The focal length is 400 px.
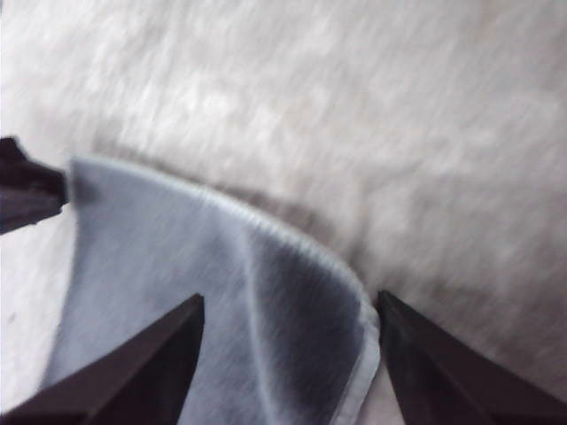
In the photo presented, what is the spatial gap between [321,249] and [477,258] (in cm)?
4.9

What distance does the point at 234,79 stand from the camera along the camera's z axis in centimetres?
19.2

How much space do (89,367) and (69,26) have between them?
40.4 centimetres

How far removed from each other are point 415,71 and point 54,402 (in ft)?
0.413

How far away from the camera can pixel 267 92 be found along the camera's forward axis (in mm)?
175

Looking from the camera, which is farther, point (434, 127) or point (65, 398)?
point (434, 127)

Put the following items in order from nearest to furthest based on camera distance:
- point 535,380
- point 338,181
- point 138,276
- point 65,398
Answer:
point 65,398 < point 535,380 < point 338,181 < point 138,276

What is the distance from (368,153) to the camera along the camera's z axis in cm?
13.4

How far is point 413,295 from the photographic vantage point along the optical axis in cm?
11.7

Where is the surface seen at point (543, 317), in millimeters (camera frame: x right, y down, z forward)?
(60, 25, 95)

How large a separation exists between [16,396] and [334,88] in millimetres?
377

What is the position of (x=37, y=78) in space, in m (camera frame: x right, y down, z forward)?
(-0.273, -0.143, 0.432)

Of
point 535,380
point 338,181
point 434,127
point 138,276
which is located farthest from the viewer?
point 138,276

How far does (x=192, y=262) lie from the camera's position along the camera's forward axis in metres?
0.188

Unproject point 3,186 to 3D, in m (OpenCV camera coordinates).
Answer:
(-0.152, -0.013, 0.211)

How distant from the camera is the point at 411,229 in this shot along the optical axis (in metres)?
0.120

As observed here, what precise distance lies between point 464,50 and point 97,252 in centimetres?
23.8

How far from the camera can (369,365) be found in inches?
4.69

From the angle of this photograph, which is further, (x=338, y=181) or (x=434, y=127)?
(x=338, y=181)

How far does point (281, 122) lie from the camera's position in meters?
0.165

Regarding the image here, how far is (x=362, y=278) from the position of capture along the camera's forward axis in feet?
0.418

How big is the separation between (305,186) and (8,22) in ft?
2.152

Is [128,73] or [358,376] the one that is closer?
[358,376]
